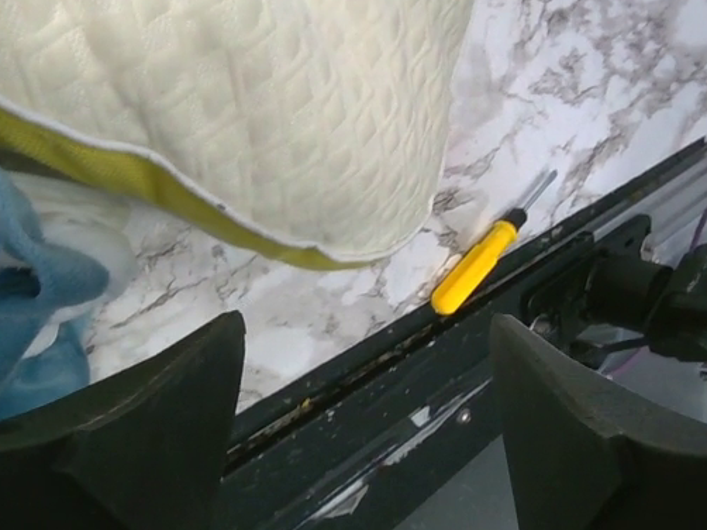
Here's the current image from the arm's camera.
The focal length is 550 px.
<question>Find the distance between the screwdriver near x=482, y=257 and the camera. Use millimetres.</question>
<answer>The screwdriver near x=482, y=257 sits about 385 mm away.</answer>
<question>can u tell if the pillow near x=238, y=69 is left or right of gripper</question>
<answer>From what I can see, left.</answer>
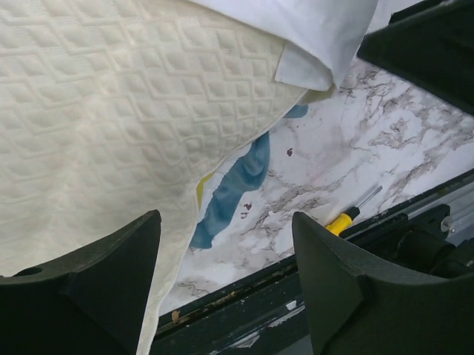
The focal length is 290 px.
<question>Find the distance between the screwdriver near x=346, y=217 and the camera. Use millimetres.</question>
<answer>The screwdriver near x=346, y=217 sits about 389 mm away.</answer>
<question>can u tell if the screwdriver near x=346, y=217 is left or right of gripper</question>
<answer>From what I can see, right.</answer>
